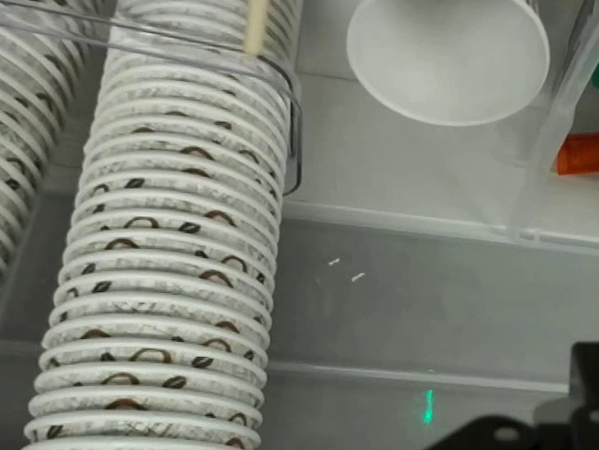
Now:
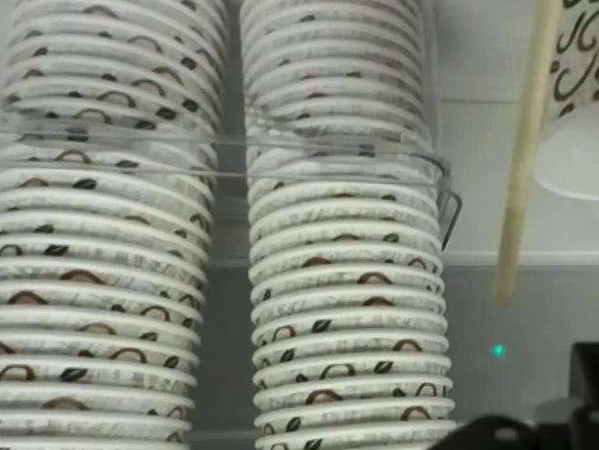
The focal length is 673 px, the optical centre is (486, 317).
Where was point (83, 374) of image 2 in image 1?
out of view
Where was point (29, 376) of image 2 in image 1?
out of view
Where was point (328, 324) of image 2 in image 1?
[142, 184]
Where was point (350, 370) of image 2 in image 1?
[154, 226]
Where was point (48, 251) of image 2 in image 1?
out of view
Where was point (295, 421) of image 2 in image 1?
[90, 268]
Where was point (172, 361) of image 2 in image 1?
out of view
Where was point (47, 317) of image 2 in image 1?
out of view
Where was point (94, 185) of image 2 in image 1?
out of view
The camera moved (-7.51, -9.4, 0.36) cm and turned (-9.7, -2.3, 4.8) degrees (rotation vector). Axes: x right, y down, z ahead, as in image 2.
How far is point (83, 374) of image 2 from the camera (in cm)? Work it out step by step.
In image 1: out of view, so can't triangulate
Estimated depth ≈ 24.9 cm
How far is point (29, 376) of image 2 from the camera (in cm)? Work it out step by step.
In image 1: out of view, so can't triangulate
Estimated depth ≈ 24.5 cm
